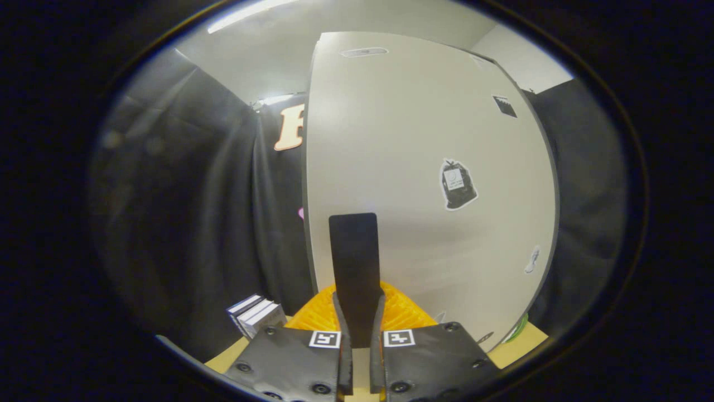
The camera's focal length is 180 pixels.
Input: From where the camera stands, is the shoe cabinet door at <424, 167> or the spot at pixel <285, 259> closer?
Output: the shoe cabinet door at <424, 167>
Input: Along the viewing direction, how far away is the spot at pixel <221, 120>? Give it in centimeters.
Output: roughly 55.4 cm
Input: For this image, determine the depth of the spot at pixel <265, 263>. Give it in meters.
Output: roughly 0.738 m
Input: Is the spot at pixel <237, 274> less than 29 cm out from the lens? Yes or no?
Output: no
